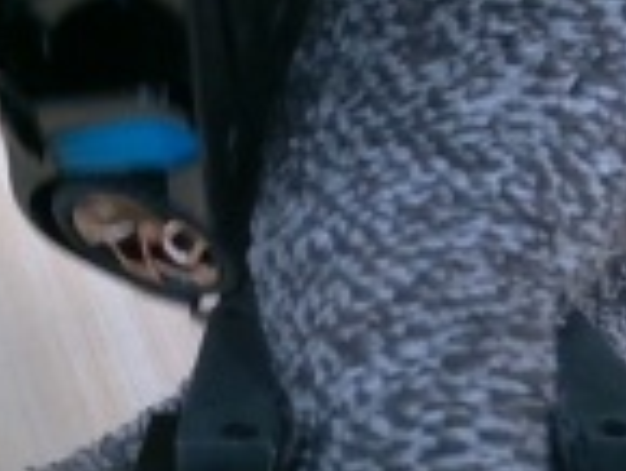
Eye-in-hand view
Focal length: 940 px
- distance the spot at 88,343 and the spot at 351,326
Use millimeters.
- ~143 millimeters
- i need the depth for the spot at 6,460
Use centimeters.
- ~20.5 centimeters
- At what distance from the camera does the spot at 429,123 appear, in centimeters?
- ~8.2 centimeters
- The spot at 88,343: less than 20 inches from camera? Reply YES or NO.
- YES
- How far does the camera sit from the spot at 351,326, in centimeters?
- ~7.9 centimeters
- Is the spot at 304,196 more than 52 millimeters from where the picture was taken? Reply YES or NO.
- YES
